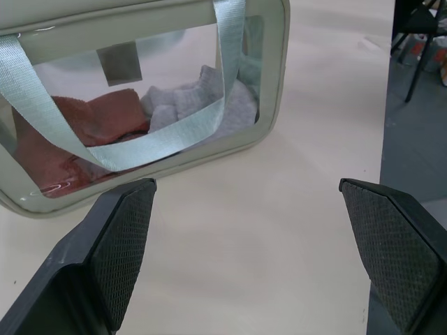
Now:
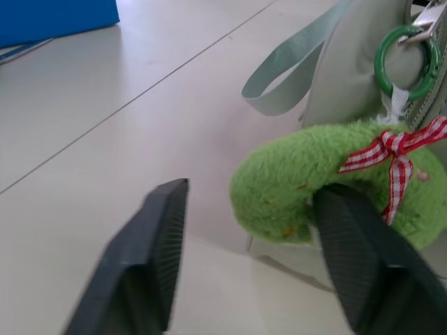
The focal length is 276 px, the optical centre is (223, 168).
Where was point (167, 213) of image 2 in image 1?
on the gripper
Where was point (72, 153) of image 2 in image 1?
out of view
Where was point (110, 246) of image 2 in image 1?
on the gripper
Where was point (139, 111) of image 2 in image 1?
hidden
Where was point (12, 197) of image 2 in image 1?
out of view
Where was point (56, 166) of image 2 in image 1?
out of view
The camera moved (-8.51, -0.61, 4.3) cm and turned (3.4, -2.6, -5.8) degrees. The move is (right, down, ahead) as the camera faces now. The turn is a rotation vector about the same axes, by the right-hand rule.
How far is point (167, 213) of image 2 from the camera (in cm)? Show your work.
In image 1: it moves with the camera, so can't triangulate
Depth by eye ≈ 8.0 cm
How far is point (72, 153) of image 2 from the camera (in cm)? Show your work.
In image 1: out of view, so can't triangulate
Depth by eye ≈ 24.5 cm
